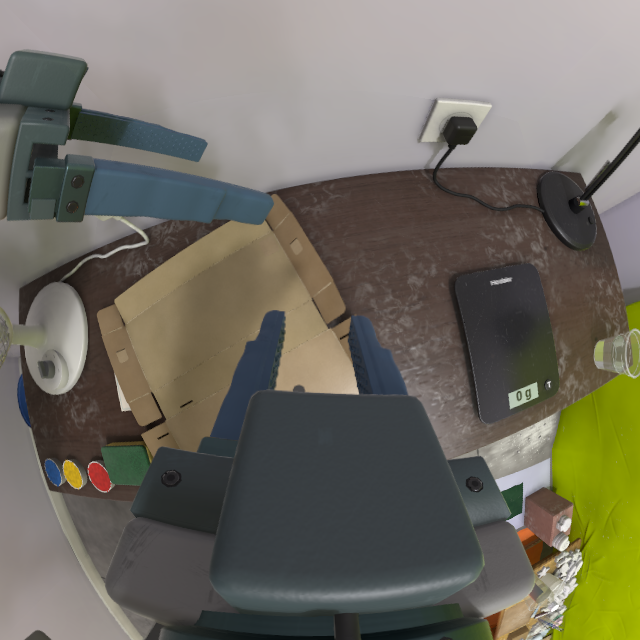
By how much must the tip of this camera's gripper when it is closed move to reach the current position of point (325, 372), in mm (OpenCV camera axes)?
(9, 65, 212)

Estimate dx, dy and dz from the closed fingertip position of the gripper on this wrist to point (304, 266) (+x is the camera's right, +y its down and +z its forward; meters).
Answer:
(-0.019, -0.075, 0.216)

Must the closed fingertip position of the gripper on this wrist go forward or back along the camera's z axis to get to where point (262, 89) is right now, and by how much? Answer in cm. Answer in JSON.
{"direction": "forward", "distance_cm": 5.2}

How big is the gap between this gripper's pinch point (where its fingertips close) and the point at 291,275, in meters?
0.238

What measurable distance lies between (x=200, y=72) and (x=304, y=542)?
30.6 centimetres

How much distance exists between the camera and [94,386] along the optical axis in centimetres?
38.2

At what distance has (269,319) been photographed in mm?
151

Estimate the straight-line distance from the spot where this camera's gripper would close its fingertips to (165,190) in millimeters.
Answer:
108

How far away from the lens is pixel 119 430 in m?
0.374

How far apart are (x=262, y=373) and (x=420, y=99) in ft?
1.135

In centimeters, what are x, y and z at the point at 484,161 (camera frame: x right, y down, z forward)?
(28.8, -27.8, 40.5)

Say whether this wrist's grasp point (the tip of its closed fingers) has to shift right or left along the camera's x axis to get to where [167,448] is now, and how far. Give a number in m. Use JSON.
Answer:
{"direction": "left", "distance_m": 0.034}

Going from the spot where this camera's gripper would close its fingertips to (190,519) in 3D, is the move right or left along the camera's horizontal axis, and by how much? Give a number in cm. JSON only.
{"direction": "left", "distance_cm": 2.3}

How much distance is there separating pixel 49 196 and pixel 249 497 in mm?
106

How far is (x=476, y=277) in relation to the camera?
1.235 ft

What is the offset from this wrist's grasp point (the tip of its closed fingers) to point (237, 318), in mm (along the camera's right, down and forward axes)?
(-111, -6, 220)

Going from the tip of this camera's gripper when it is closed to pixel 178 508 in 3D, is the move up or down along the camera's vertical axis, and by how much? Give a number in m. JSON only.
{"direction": "down", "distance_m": 0.033}

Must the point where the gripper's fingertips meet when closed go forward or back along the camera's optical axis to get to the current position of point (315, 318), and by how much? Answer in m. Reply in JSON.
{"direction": "forward", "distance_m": 0.219}

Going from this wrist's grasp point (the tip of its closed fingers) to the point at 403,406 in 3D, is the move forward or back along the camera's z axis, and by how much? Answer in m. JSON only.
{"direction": "back", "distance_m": 0.121}

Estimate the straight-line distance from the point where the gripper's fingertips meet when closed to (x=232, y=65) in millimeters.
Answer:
241
